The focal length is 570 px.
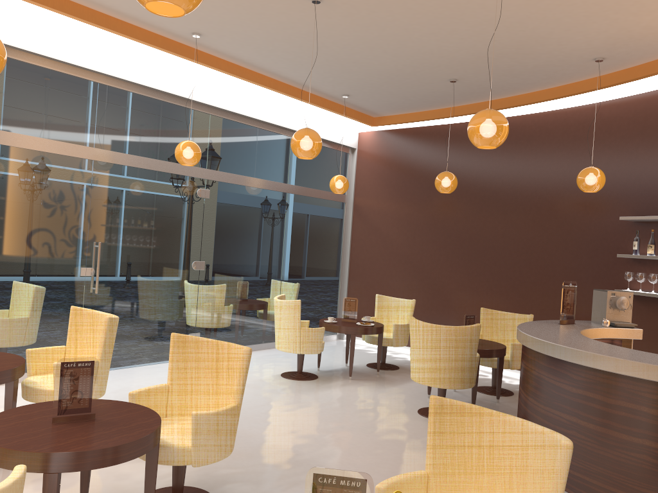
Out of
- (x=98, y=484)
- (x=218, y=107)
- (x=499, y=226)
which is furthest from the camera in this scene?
(x=499, y=226)

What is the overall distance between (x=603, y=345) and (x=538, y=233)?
13.2ft

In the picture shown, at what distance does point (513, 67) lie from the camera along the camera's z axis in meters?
6.89

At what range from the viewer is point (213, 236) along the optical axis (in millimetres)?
8039

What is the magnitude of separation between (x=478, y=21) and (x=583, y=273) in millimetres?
3662

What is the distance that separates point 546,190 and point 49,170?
6.34m

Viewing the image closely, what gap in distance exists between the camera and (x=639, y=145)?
22.6 ft

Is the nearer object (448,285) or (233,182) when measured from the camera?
(233,182)

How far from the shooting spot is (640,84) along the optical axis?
6808 millimetres

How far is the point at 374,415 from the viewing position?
19.1 feet

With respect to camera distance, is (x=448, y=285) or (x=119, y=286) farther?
(x=448, y=285)

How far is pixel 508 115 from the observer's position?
8.70 m

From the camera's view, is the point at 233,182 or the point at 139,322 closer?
the point at 139,322

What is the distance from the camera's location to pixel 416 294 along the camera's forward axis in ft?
31.1

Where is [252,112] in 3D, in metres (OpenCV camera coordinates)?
(-1.13, -1.98, 8.36)

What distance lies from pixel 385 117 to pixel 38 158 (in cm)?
567

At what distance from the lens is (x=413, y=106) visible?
9.08m

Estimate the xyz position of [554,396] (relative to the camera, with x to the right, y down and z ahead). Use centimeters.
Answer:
(164, 109, 415)

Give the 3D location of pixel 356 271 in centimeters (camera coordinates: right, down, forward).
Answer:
(49, 45, 1029)

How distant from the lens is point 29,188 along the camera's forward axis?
6080 mm

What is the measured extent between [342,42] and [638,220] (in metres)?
4.03

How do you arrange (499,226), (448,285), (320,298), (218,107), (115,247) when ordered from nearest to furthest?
1. (115,247)
2. (218,107)
3. (499,226)
4. (448,285)
5. (320,298)

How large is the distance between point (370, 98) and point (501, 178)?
91.7 inches
